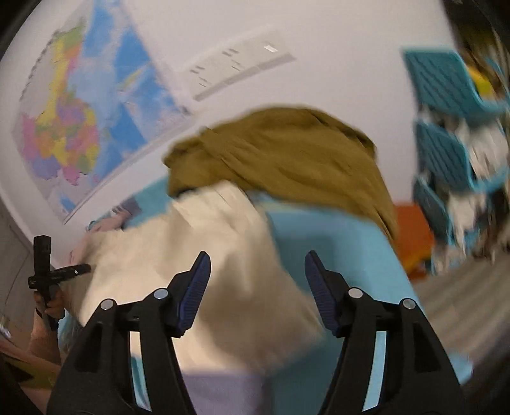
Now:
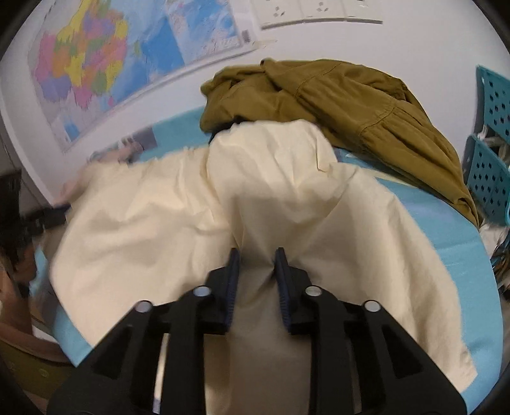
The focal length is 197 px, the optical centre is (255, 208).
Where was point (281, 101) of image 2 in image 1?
[212, 168]
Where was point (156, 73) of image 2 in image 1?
[127, 152]
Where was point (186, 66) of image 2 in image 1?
[147, 143]
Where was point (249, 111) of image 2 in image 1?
[192, 181]
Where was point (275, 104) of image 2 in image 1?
[208, 170]
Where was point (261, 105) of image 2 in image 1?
[199, 175]
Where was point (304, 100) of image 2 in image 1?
[225, 164]
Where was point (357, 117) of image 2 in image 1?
[256, 170]
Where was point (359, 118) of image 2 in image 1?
[257, 171]
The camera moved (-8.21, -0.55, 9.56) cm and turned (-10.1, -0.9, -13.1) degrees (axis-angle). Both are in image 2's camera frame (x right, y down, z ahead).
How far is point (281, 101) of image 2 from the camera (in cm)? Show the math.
Match in image 1: (212, 168)
Lens distortion: too large to triangulate
Depth ≈ 23.5 cm
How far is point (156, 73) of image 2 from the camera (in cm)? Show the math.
Match in image 1: (127, 152)
Lens distortion: too large to triangulate
Depth ≈ 34.8 cm
